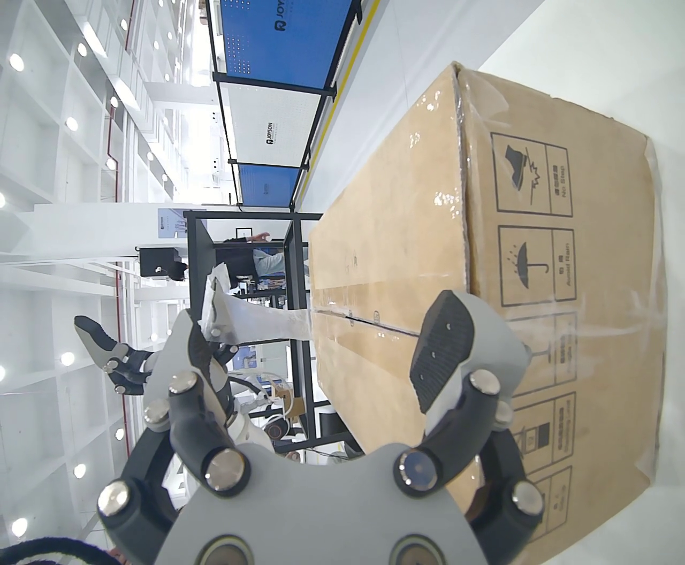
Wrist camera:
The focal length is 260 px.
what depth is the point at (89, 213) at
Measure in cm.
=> 301.4
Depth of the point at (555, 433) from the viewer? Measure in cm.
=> 12.6
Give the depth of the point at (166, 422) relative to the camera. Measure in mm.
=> 73
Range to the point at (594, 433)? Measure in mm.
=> 133
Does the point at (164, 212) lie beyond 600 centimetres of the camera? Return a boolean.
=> False
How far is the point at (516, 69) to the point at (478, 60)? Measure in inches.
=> 38.8
